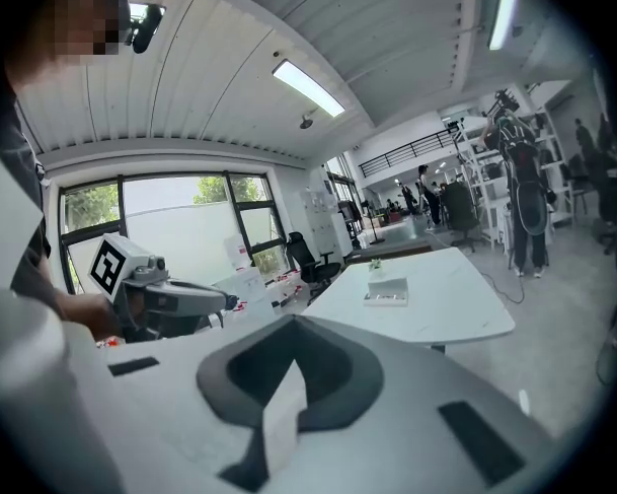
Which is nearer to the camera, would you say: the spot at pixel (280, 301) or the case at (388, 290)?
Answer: case at (388, 290)
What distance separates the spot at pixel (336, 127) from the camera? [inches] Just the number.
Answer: 100.6
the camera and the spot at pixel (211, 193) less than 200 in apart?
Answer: yes
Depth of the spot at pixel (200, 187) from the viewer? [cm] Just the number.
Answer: 202.5
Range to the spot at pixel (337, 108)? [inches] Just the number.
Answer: 63.6
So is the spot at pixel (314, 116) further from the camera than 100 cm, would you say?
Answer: yes
